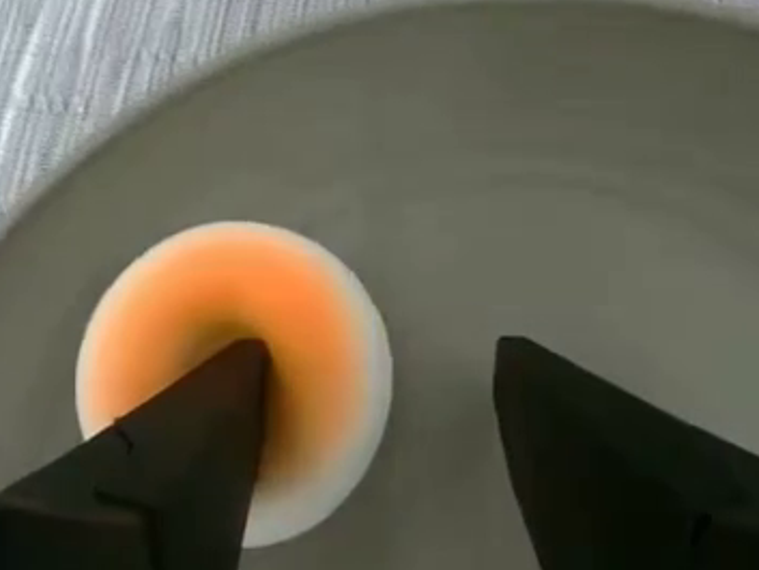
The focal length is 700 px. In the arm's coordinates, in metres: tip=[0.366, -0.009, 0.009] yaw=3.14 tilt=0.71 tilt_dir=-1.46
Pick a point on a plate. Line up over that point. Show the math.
Plate: pixel (609, 177)
Spot straight below the gripper: (385, 374)
Gap right in the picture ≈ 0.038 m
Gap up in the picture ≈ 0.032 m
Picture right, in the arm's axes = (cos(yaw), sin(yaw)) = (cos(3.14), sin(3.14)) = (-1.000, 0.002)
Picture up, in the arm's axes = (-sin(yaw), cos(yaw)) = (-0.002, -1.000)
Move = gap right × picture right + gap up × picture up = 0.038 × (-1.000, 0.002) + 0.032 × (-0.002, -1.000) = (-0.038, -0.032) m
Target = tip + move = (0.366, -0.009) + (-0.038, -0.032) = (0.328, -0.041) m
Length of the move = √((-0.038)² + (-0.032)²) = 0.050 m
Already lined up (within 0.02 m)? 0.050 ≥ 0.02, so no
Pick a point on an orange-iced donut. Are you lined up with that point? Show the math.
Orange-iced donut: pixel (237, 280)
Spot straight below the gripper: (385, 374)
Gap right in the picture ≈ -0.022 m
Gap up in the picture ≈ 0.012 m
Picture right, in the arm's axes = (cos(yaw), sin(yaw)) = (cos(3.14), sin(3.14)) = (-1.000, 0.002)
Picture up, in the arm's axes = (-sin(yaw), cos(yaw)) = (-0.002, -1.000)
Move = gap right × picture right + gap up × picture up = -0.022 × (-1.000, 0.002) + 0.012 × (-0.002, -1.000) = (0.022, -0.012) m
Target = tip + move = (0.366, -0.009) + (0.022, -0.012) = (0.388, -0.021) m
Length of the move = √(0.022² + (-0.012)²) = 0.025 m
Lined up (within 0.02 m)? 0.025 ≥ 0.02, so no
